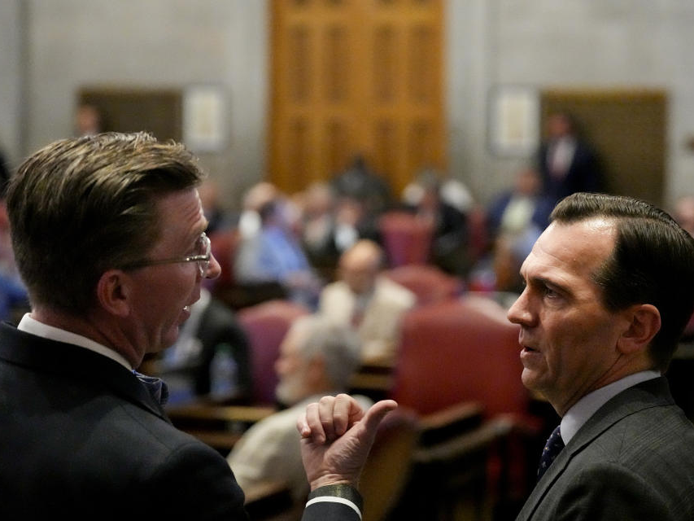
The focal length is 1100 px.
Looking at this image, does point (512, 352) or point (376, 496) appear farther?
point (512, 352)

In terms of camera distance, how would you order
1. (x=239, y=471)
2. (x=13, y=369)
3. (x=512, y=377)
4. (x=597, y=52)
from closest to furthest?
1. (x=13, y=369)
2. (x=239, y=471)
3. (x=512, y=377)
4. (x=597, y=52)

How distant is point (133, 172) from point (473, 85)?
11969 millimetres

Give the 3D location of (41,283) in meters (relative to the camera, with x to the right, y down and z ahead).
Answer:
(-0.43, 0.03, 1.55)

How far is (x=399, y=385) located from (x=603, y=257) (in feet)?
11.9

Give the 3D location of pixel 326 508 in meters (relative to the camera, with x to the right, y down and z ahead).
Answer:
(-0.03, 0.37, 1.62)

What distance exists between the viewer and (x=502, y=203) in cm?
1200

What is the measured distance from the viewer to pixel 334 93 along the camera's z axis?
13.7m

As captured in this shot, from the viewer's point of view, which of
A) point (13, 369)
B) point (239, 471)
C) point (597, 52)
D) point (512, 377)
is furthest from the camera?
point (597, 52)

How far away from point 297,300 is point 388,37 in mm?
5865

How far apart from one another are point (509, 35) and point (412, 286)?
18.8ft

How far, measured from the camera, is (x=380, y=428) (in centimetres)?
356

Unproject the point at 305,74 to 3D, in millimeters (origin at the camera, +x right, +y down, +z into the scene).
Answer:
(-515, -2309, 13651)

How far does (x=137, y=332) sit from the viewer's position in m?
1.58

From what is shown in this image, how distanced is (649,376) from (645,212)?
256 mm

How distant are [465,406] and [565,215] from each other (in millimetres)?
3230

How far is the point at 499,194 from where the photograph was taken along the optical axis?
12818mm

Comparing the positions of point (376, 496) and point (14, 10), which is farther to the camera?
point (14, 10)

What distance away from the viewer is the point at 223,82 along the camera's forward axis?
1359 centimetres

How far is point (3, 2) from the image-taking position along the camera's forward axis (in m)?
13.7

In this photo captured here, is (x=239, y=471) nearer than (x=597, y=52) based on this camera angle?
Yes

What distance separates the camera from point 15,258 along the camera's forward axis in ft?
5.16

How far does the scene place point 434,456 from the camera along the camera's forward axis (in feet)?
13.5
